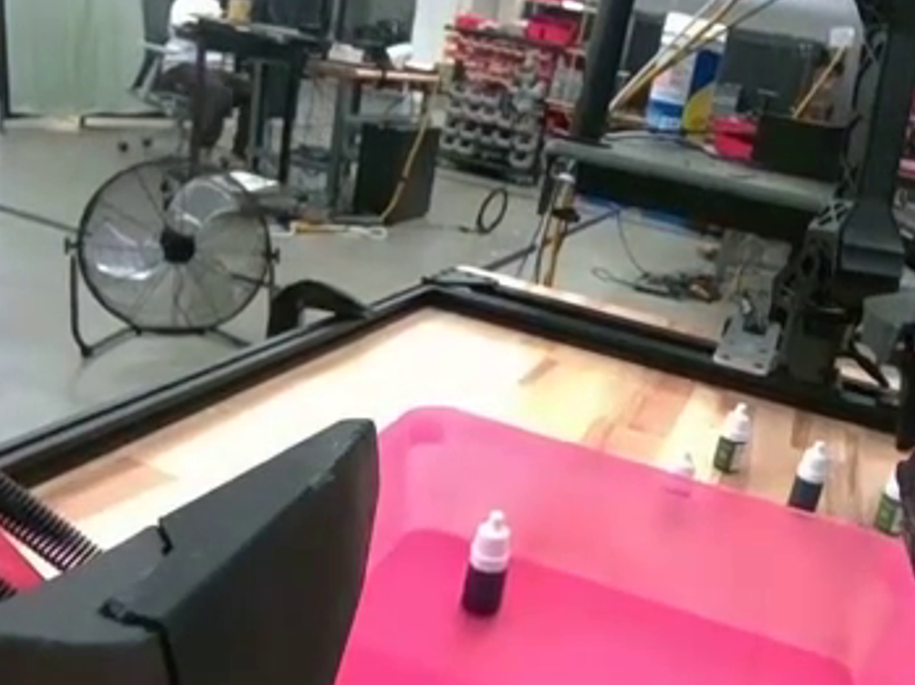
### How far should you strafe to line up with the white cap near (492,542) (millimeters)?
It comes to 50 millimeters to the left.

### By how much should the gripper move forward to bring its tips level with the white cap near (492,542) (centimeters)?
About 26.0 centimeters, forward only.

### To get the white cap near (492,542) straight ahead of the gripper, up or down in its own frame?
Move the gripper down.

